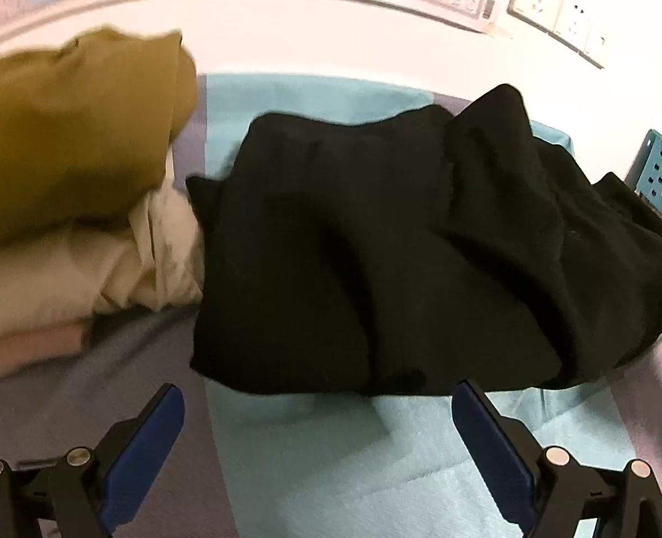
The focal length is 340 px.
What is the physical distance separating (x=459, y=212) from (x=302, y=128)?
0.388 feet

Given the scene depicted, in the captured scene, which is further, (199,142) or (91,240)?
(199,142)

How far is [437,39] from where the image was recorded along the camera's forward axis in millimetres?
311

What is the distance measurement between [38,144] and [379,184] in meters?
0.163

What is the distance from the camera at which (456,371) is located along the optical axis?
0.455ft

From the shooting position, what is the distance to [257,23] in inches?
10.07

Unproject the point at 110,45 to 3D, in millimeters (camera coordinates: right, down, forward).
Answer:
(-122, -129, 133)

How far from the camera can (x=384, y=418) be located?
0.143 metres

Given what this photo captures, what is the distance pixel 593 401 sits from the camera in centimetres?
16.3

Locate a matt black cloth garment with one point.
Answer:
[398,252]

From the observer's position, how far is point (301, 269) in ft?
0.490

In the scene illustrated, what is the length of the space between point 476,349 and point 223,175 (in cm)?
20.6

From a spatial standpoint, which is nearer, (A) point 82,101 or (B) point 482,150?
(A) point 82,101

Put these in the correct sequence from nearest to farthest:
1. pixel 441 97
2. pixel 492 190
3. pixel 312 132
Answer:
pixel 492 190, pixel 312 132, pixel 441 97

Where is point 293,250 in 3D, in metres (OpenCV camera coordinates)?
(-0.017, -0.009, 0.155)

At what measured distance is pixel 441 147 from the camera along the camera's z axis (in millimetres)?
217

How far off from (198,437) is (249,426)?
23 millimetres

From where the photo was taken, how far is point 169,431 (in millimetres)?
91
